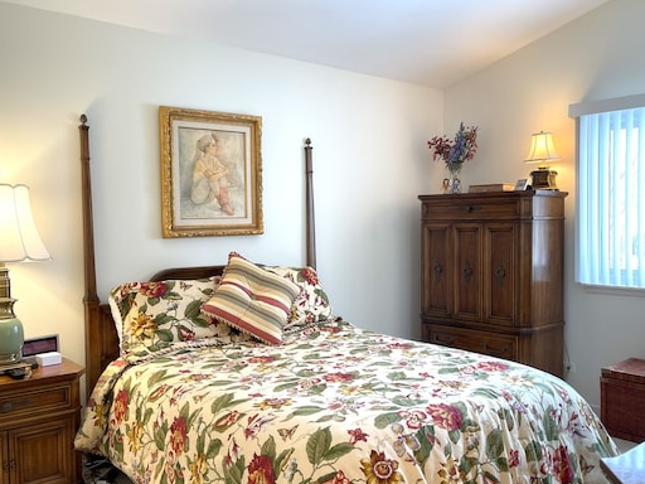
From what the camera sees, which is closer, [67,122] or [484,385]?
[484,385]

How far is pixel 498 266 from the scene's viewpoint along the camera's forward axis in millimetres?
4011

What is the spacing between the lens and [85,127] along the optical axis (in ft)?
10.7

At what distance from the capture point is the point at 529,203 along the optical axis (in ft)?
12.7

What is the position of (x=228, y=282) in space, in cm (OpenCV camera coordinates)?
(-51, 22, 337)

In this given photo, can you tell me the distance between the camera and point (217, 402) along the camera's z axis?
2341 mm

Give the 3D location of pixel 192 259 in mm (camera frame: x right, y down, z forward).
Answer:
(-773, 101, 3715)

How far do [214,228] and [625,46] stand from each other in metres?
2.82

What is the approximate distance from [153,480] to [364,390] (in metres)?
0.95

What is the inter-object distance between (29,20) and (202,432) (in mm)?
2222

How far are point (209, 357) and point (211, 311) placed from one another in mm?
310

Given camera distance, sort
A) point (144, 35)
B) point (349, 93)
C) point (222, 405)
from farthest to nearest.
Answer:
point (349, 93)
point (144, 35)
point (222, 405)

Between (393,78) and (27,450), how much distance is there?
3.36 m

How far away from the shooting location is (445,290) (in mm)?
4341

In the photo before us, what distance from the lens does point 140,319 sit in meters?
3.15

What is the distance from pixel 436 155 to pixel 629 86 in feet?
4.96

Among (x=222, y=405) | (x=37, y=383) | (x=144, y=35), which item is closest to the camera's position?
(x=222, y=405)

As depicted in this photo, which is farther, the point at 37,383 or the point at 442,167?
the point at 442,167

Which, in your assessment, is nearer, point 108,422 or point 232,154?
point 108,422

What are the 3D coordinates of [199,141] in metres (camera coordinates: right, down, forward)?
(-0.72, -0.59, 3.69)

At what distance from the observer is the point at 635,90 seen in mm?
3781

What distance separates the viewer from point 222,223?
3791 millimetres

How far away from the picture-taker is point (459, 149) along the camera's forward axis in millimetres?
4600
